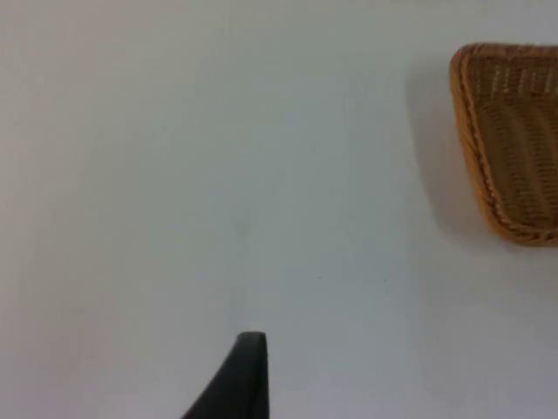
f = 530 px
| line length the surface at 302,353 to the surface at 325,30 | 0.35 m |
| the surface at 527,304 range from camera | 0.45 m |
| the surface at 325,30 vs the surface at 27,402 nearer | the surface at 27,402 |
| the surface at 359,246 depth estimate | 0.46 m |
| range to the surface at 159,80 | 0.54 m |
| farther one between the surface at 362,189 and the surface at 302,353 | the surface at 362,189 |
